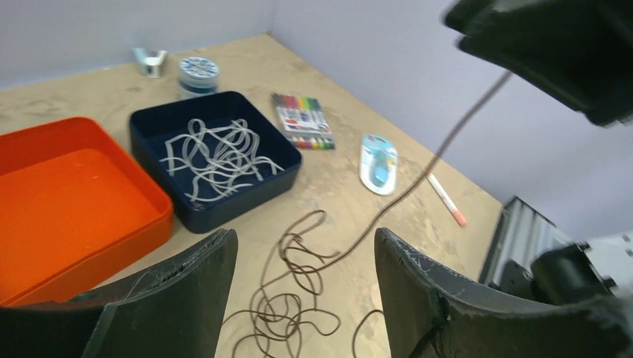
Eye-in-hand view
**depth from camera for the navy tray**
18.0 in

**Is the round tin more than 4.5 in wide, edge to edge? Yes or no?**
no

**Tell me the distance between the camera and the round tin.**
20.1 in

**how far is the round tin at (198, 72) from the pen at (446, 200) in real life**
19.5 in

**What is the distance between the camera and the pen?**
24.3 in

